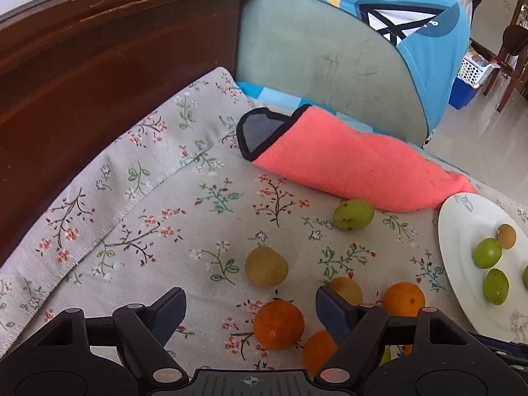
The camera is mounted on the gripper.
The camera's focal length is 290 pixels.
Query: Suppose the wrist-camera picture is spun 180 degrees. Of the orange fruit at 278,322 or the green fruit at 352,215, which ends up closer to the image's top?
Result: the orange fruit
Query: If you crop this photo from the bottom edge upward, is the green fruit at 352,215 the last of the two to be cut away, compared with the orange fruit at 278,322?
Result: yes
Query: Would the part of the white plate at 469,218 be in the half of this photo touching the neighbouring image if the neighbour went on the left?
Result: no
